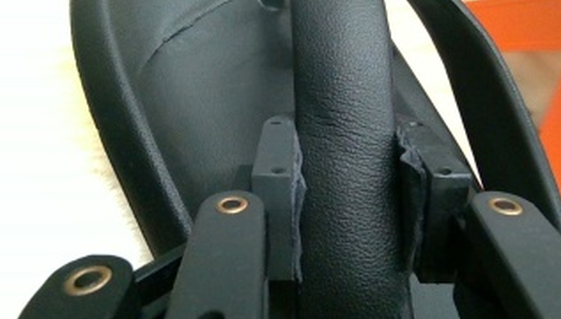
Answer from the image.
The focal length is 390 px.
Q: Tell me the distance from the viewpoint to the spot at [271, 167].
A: ~3.1 in
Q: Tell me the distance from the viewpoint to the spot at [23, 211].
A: ~5.8 in
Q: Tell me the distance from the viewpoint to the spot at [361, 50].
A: ~3.9 in
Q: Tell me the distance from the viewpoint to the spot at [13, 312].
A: ~5.3 in
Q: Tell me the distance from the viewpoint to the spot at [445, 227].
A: ~3.1 in
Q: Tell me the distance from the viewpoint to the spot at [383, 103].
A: ~3.8 in
